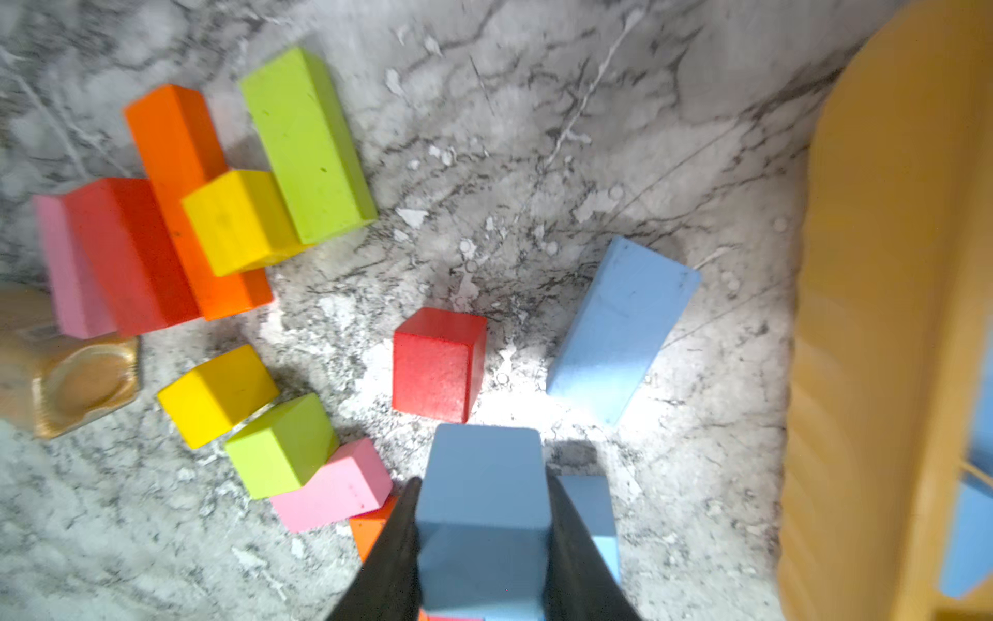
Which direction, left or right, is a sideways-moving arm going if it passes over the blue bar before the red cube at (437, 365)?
left

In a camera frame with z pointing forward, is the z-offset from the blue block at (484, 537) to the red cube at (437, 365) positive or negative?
positive

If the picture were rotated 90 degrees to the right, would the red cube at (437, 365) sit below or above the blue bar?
above

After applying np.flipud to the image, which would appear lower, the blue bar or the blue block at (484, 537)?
the blue bar

